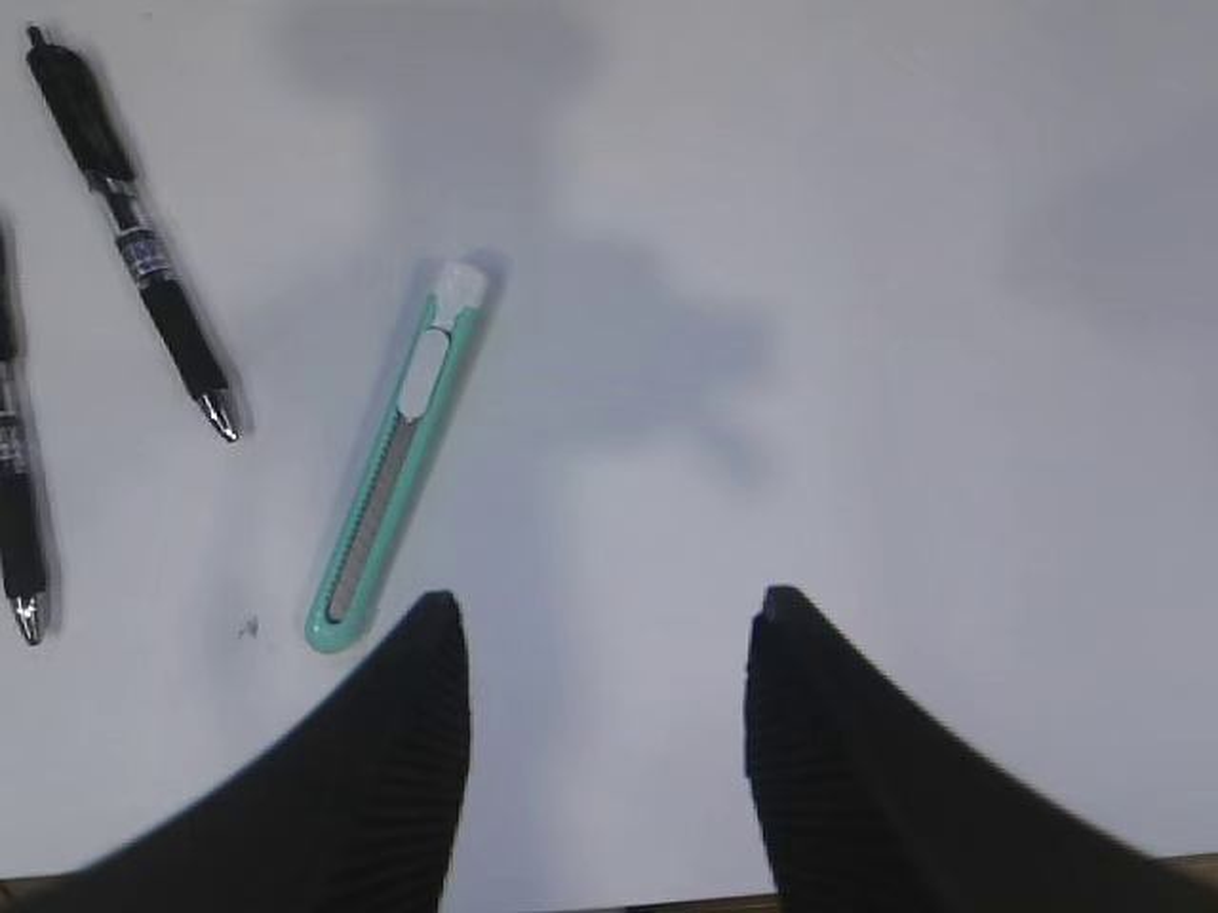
approx. length of the green utility knife at (408, 436) (centimeters): 12.8
